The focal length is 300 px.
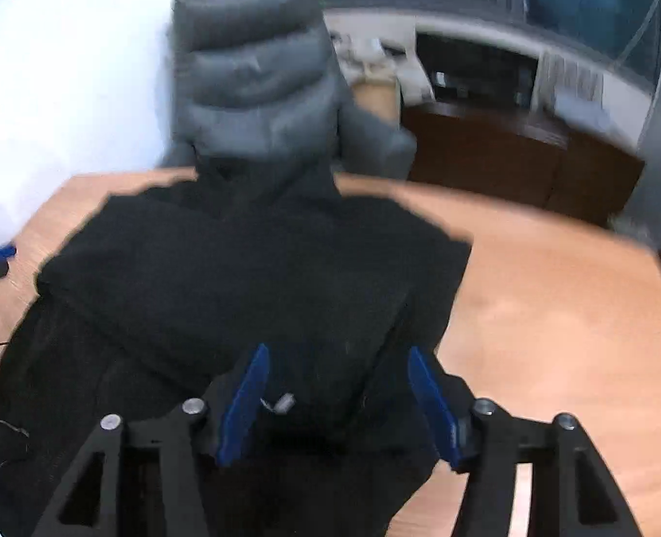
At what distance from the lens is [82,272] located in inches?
10.95

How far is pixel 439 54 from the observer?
896 mm

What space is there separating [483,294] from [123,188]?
643 mm

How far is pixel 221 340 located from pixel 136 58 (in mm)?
1066

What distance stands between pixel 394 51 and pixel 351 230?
3.565 ft

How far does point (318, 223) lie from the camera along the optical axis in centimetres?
30.5

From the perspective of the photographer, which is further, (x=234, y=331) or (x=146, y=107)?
(x=146, y=107)

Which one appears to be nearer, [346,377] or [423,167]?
[346,377]

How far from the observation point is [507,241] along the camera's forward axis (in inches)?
11.67

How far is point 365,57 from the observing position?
0.967 meters

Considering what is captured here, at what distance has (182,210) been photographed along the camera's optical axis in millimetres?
340

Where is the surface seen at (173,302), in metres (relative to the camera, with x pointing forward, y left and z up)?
(0.242, 0.141, -0.030)

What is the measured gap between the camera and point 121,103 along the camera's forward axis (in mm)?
703

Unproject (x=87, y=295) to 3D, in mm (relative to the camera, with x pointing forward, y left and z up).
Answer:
(260, 278, -30)

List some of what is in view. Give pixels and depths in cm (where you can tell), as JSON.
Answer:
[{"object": "dark wood cabinet", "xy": [495, 151], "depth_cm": 99.2}, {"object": "garment", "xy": [252, 268]}]

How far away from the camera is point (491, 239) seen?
0.301 metres

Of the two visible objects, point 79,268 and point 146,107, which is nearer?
point 79,268

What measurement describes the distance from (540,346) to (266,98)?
3.246 ft
